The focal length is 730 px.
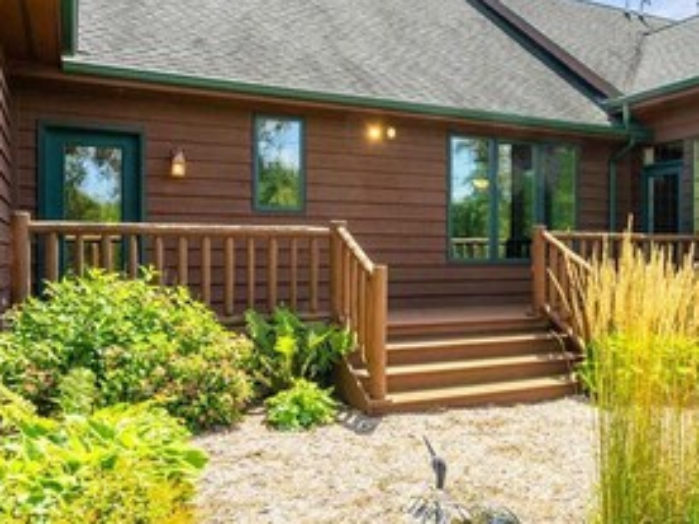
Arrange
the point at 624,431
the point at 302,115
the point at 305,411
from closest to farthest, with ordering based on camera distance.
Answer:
the point at 624,431 → the point at 305,411 → the point at 302,115

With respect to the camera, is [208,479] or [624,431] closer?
[624,431]

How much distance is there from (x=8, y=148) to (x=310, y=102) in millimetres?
2806

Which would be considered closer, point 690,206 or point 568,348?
point 568,348

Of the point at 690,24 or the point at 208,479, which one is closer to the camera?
the point at 208,479

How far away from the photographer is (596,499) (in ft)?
9.54

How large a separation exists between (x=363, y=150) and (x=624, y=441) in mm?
6415

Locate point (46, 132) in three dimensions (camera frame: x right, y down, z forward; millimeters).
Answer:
(-2824, -1258, 7876)

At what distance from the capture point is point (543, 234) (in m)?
7.25

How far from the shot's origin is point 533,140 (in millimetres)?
9238

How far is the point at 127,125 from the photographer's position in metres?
8.02

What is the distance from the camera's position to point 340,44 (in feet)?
31.5

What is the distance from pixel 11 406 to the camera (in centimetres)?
477

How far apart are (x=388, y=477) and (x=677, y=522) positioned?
204 cm

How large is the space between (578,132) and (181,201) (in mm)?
4866

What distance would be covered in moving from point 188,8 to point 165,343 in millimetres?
5377

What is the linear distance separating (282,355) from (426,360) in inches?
50.1

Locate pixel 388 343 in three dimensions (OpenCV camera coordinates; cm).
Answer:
(40, 74, 676)

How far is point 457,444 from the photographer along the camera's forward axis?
197 inches

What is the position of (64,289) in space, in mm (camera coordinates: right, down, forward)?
(-2024, 204, 5990)

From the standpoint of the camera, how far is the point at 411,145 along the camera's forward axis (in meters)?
8.87

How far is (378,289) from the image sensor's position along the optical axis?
19.3 ft

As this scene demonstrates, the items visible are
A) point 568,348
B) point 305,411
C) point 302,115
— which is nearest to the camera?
point 305,411
